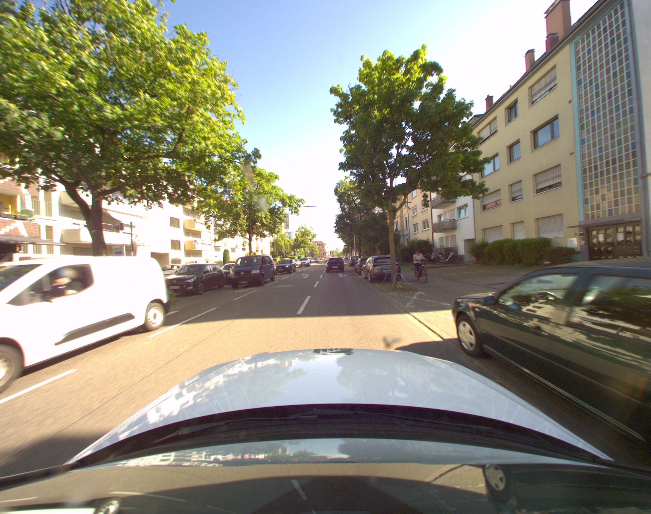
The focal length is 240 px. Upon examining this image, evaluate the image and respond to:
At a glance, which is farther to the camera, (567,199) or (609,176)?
(567,199)

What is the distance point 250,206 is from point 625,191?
73.2 feet

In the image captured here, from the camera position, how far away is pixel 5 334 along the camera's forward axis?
123 inches

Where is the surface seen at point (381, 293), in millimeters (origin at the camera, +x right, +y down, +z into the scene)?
(2124, 1534, 10000)

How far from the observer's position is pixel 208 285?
1347cm

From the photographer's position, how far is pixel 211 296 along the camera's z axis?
1182cm

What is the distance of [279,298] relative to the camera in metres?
9.27

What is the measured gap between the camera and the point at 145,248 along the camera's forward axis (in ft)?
82.5

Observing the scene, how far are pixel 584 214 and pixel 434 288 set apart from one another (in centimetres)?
960

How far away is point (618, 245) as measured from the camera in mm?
11090

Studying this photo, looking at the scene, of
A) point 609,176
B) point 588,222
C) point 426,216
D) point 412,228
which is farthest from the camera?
point 412,228

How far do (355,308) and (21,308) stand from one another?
6.37 metres

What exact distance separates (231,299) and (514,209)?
19.1m

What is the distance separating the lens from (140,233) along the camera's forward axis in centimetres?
2454

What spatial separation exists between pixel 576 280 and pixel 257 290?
471 inches

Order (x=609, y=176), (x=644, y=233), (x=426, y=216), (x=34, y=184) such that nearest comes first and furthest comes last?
(x=34, y=184) → (x=644, y=233) → (x=609, y=176) → (x=426, y=216)

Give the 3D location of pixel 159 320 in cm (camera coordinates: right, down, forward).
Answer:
(-405, 152, 578)

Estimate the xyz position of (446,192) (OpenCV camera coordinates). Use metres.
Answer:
(4.57, -2.44, 9.56)

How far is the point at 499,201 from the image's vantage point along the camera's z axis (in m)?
19.1

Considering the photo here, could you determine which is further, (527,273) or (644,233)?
(644,233)

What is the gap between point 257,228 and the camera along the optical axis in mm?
25236

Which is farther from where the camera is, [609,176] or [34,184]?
[609,176]

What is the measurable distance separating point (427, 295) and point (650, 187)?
410 inches
